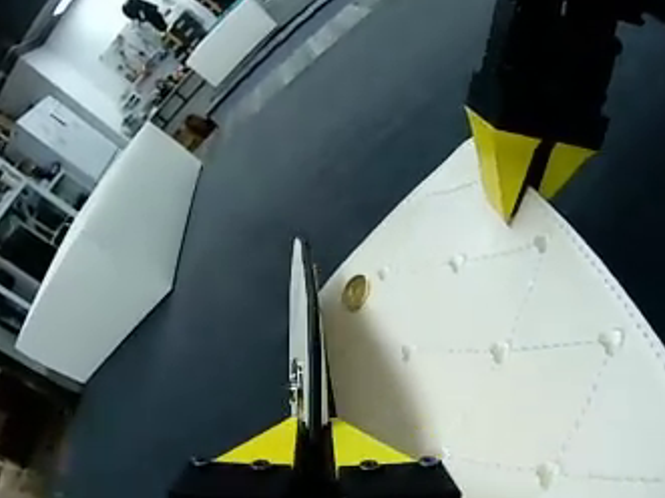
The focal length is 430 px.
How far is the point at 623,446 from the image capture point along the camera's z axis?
0.083 metres

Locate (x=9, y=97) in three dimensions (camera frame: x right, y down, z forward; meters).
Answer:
(-4.487, -2.228, 4.419)

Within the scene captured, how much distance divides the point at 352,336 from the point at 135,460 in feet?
1.051

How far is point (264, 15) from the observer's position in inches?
52.90

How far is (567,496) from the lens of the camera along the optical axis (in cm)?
8.8

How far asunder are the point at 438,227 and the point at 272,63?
1.077 m

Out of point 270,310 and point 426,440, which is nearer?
point 426,440

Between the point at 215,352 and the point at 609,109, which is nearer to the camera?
the point at 609,109

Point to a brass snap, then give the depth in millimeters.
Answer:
(354, 292), 205 millimeters

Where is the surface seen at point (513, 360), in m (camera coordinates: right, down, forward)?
(0.059, 0.035, 0.125)

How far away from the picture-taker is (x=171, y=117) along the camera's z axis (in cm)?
527.4

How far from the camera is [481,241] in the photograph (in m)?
0.160

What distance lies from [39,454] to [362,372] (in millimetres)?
5057

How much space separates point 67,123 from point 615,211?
576.1 cm

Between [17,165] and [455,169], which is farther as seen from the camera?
[17,165]

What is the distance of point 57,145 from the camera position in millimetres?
4174

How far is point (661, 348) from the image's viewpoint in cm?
8.8

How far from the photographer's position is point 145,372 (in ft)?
1.490
